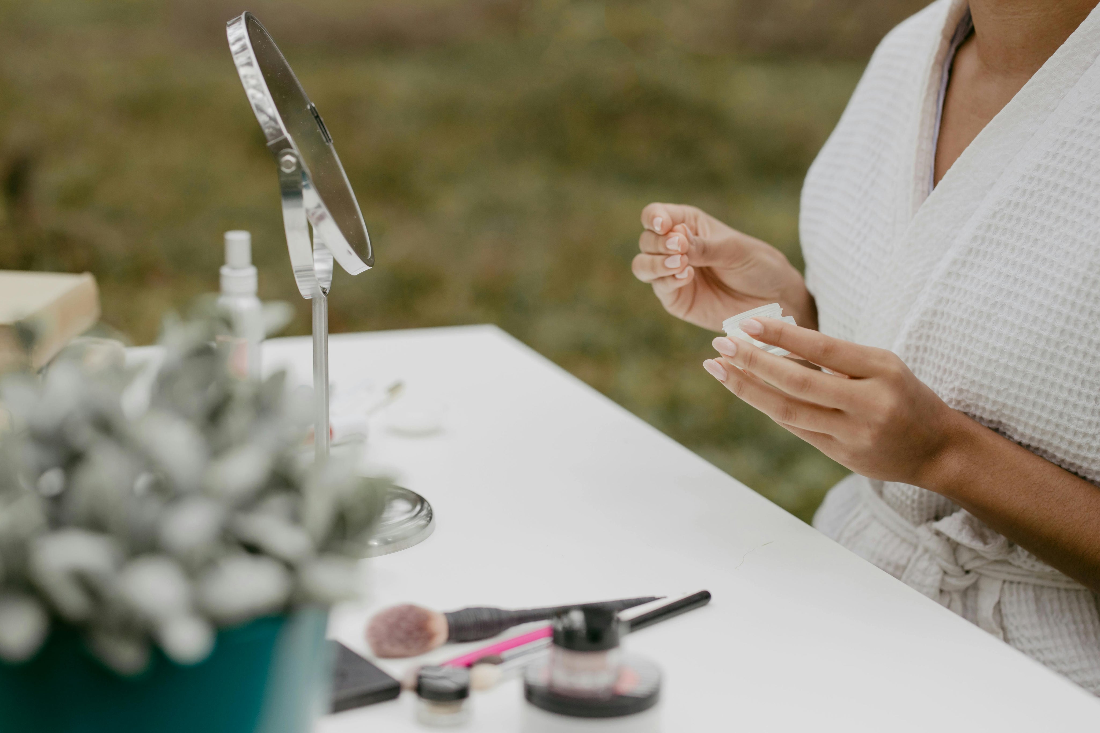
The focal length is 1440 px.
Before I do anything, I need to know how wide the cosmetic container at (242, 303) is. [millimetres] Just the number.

32

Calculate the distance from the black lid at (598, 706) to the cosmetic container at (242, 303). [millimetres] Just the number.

516

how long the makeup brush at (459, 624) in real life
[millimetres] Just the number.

163

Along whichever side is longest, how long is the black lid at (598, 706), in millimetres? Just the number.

65

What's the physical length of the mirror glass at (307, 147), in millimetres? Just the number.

173

